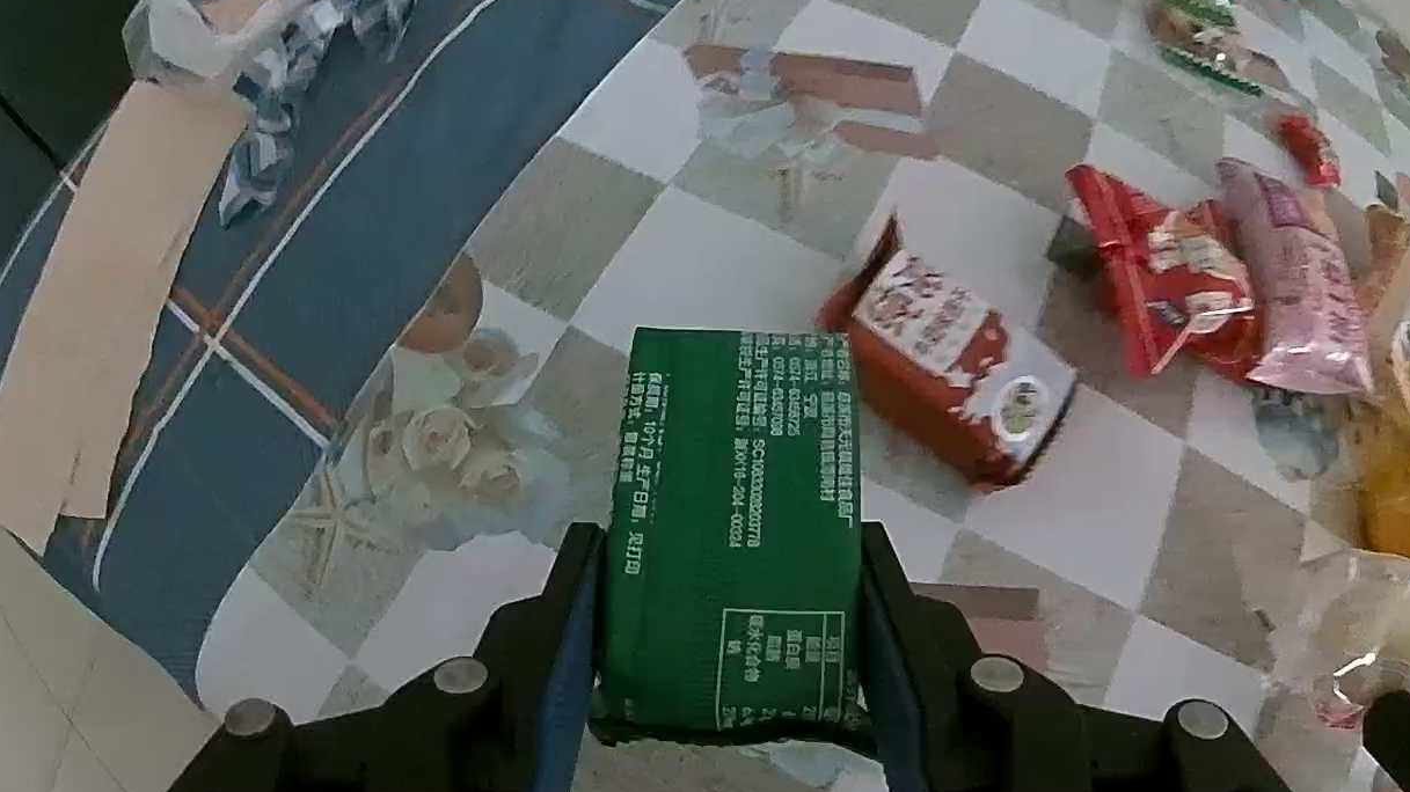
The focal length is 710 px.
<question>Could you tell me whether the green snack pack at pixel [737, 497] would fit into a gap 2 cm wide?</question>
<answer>No.</answer>
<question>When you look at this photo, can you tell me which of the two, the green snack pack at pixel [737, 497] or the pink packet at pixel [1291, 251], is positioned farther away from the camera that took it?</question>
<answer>The pink packet.</answer>
